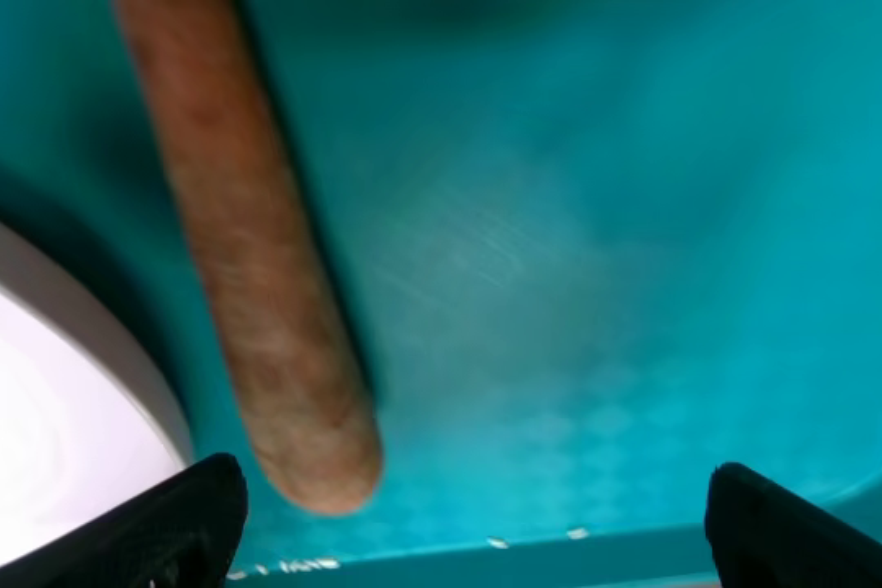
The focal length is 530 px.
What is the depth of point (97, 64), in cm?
8.9
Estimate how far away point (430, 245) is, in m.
0.12
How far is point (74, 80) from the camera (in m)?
0.09
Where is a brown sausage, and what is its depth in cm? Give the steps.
Location: (265, 280)
Edges: (196, 267), (308, 232)
Size in the image = √((308 - 196)² + (267 - 232)²) = 117 px
Physical size ≈ 2.1 cm
Depth = focal length · physical size / size in the image = 530 · 2.1 / 117 = 9.5 cm
